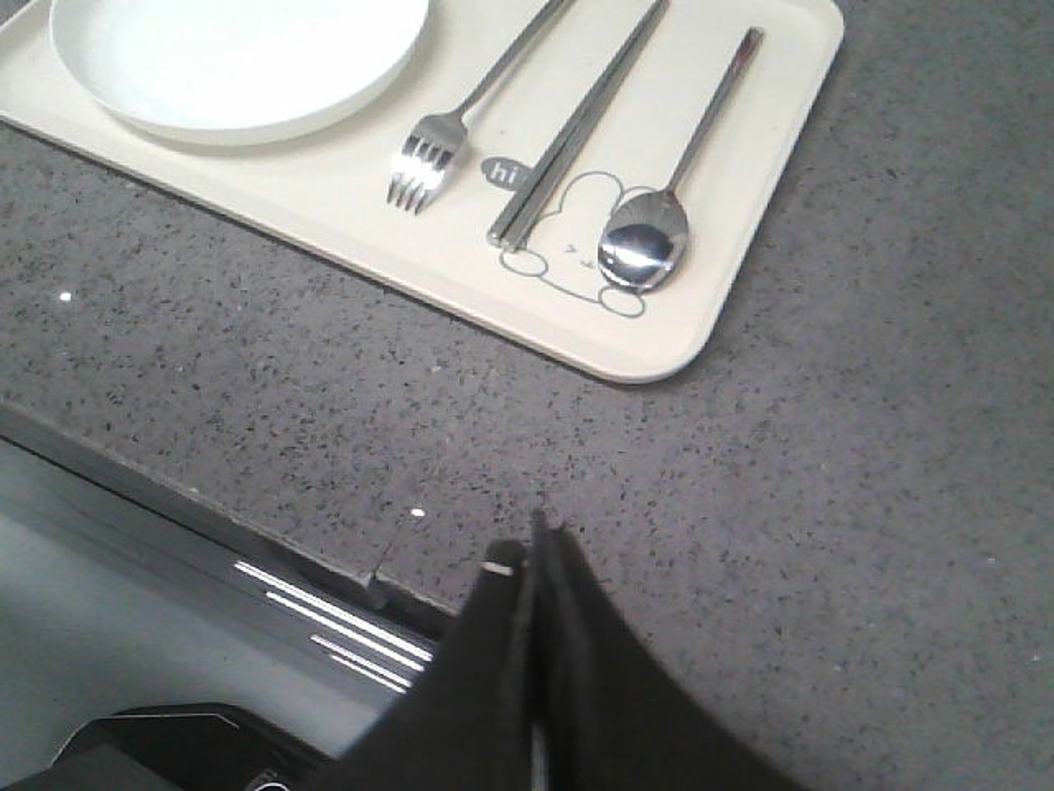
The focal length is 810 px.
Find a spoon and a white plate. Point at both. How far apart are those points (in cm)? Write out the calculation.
Spoon: at (643, 248), depth ≈ 35.2 cm
White plate: at (218, 73), depth ≈ 39.8 cm
Difference in the image plane ≈ 22.1 cm
Depth difference = 39.8 - 35.2 = 4.6 cm
Total distance = √(difference in the image plane² + depth difference²) = √(22.1² + 4.6²) = 22.6 cm
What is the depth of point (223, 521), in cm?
30.4
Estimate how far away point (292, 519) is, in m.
0.297
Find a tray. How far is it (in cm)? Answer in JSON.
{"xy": [308, 190], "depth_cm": 37.0}
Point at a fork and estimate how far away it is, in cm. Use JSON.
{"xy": [433, 144], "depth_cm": 37.0}
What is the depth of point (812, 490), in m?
0.308
